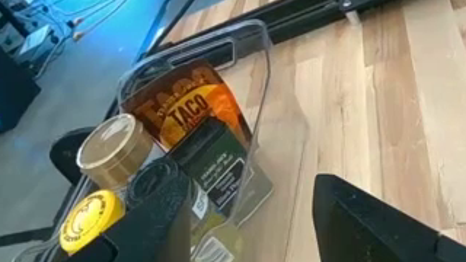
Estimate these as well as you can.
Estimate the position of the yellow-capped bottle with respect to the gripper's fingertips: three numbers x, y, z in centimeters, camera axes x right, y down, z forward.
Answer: -9.3, 4.9, 20.1
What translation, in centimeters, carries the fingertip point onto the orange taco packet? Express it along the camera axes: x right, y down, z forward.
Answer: -3.2, -2.2, 30.1
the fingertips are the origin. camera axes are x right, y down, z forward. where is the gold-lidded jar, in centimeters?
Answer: -9.1, 0.5, 25.8
